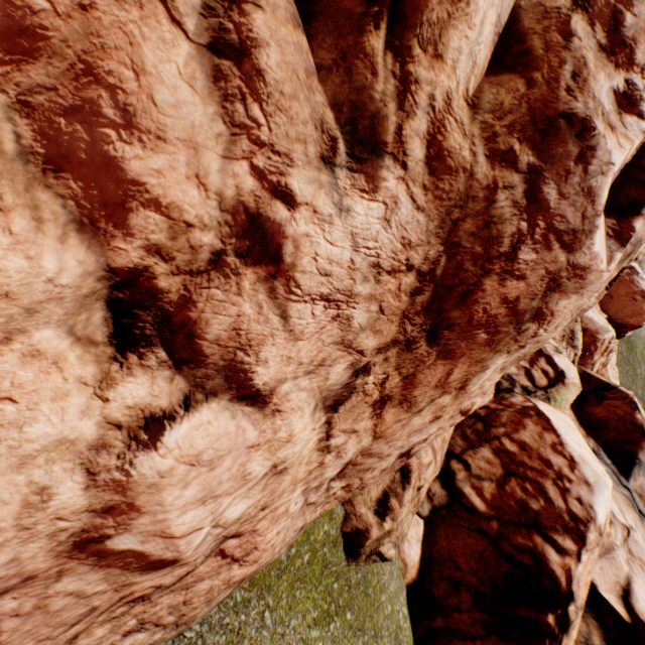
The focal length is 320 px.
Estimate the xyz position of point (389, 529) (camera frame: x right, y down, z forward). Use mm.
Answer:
(843, 2604, 4055)

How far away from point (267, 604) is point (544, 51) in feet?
16.3

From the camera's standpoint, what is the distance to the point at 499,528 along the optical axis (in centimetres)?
501

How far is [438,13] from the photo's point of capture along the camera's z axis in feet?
5.48

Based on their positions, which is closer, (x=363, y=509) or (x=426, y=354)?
(x=426, y=354)

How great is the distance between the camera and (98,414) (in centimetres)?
144

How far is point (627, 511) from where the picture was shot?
25.5 feet

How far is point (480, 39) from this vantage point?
6.02 ft

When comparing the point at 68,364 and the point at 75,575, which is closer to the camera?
the point at 68,364

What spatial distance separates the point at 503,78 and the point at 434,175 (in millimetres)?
825

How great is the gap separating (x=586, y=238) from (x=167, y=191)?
243 centimetres

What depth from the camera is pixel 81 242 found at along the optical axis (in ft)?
4.52

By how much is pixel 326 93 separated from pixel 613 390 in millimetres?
13023

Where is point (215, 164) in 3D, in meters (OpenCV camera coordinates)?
(-0.49, -0.72, 1.48)

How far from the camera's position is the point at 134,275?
4.85 feet

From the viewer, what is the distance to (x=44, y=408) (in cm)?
135

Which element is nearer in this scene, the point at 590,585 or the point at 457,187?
the point at 457,187

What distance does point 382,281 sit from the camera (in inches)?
73.3

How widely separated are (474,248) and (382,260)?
595mm

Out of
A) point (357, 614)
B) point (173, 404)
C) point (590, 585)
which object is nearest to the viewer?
point (173, 404)

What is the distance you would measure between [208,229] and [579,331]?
13.7 metres

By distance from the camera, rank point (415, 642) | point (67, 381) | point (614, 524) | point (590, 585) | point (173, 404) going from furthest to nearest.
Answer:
point (614, 524), point (590, 585), point (415, 642), point (173, 404), point (67, 381)

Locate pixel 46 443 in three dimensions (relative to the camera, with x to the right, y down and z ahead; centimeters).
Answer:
(-116, 51, 136)
